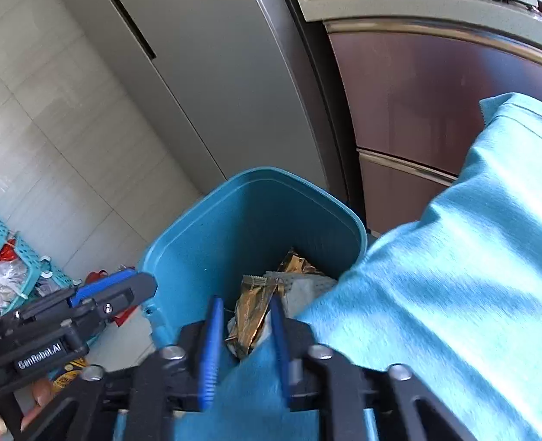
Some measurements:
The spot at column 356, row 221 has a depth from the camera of 8.0 inches.
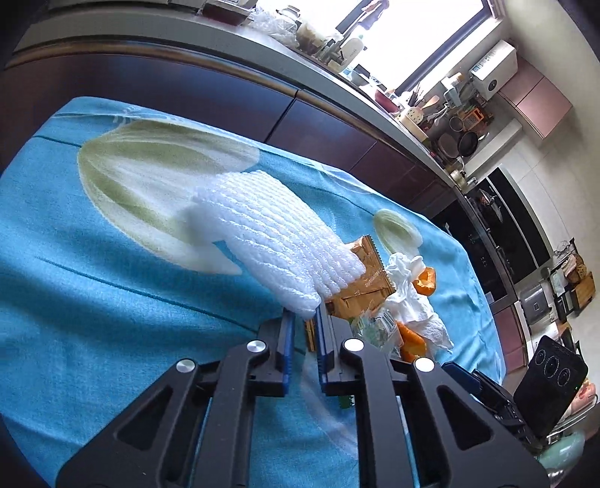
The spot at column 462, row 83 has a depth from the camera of 41.3 inches.
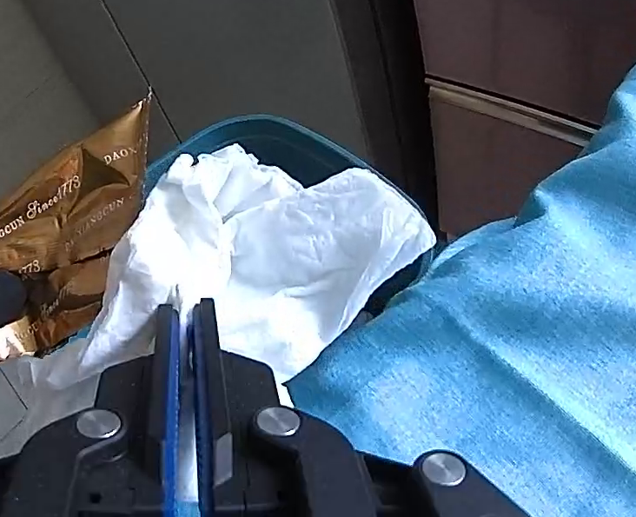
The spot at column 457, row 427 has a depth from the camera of 5.6 inches.
